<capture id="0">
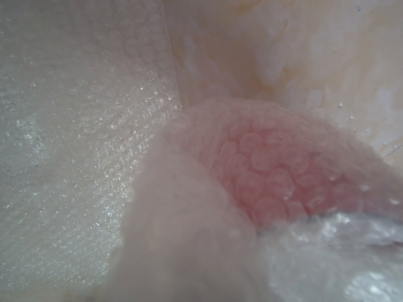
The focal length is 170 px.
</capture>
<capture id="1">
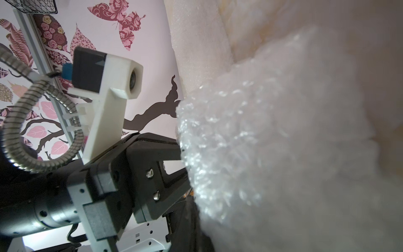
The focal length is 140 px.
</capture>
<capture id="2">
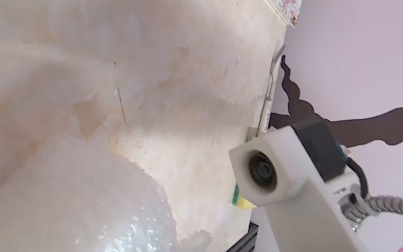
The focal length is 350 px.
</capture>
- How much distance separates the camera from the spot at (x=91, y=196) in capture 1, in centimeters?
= 9.7
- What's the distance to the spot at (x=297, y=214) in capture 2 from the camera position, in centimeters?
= 19.3
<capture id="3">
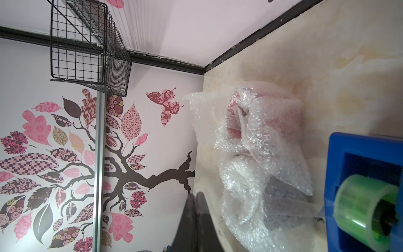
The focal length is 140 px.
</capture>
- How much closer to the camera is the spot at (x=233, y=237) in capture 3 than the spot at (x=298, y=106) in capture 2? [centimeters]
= 43.8
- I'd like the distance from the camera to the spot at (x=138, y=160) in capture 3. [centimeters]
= 69.8
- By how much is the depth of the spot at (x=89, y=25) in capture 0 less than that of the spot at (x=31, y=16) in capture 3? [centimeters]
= 31.3
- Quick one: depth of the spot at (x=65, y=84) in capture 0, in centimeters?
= 13.1
